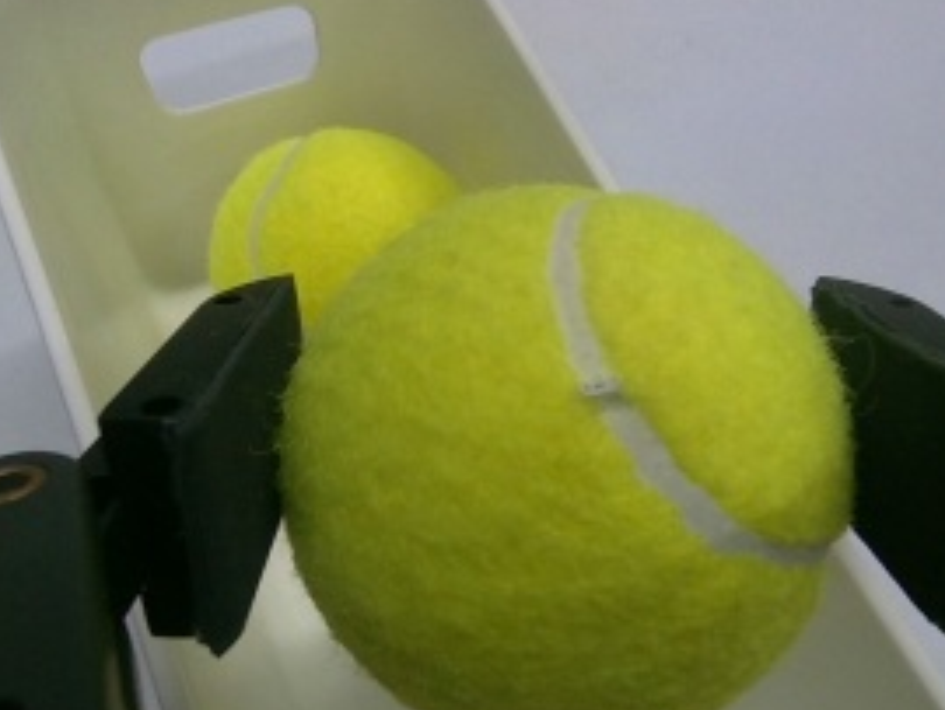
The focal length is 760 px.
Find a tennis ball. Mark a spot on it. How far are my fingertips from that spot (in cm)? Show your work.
Where the fingertips would meet: at (537, 362), depth ≈ 10.8 cm
Tennis ball: at (568, 463), depth ≈ 7.3 cm
Forward = object depth − fingertip depth = 7.3 − 10.8 = -3.5 cm
Right of the fingertips ≈ 0.1 cm
Down from the fingertips ≈ 1.1 cm
Total distance = √(forward² + right² + down²) = √((-3.5)² + 0.1² + 1.1²) = 3.7 cm
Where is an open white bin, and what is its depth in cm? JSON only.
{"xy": [61, 169], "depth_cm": 16.4}
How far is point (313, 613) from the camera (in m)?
0.192
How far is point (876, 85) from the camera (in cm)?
28.5
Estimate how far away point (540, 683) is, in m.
0.077
